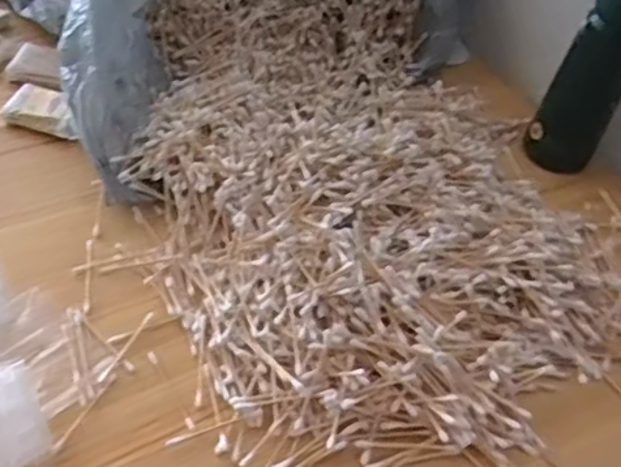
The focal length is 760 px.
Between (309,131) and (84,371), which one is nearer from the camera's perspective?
(84,371)

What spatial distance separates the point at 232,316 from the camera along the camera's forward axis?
21.96 inches

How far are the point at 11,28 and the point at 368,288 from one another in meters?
0.507

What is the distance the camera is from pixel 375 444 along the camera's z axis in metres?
0.525

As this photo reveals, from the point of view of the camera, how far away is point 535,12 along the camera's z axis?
0.764 meters

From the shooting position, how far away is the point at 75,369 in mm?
528

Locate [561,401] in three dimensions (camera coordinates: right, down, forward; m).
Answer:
(0.178, 0.119, 0.578)

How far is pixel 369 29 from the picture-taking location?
792 millimetres

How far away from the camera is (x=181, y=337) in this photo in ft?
1.836

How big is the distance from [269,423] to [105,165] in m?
0.245

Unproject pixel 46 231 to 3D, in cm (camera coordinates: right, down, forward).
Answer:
(-23.6, -0.1, 65.5)

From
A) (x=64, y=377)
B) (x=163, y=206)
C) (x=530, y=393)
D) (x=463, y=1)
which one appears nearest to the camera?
(x=64, y=377)

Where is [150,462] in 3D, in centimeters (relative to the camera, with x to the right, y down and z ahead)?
(-10.6, 15.1, 50.0)

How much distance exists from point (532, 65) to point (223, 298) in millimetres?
420

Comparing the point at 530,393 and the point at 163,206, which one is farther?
the point at 163,206

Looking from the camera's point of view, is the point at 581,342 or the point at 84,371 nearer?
the point at 84,371

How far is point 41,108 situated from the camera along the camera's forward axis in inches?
26.60

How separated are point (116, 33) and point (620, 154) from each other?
0.465 m

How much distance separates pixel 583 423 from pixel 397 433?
5.40 inches

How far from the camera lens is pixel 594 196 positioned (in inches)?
27.11

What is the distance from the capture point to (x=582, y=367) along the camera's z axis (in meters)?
0.579

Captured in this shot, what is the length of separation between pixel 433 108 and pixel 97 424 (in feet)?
1.392

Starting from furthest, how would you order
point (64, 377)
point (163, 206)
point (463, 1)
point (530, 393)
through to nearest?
point (463, 1), point (163, 206), point (530, 393), point (64, 377)
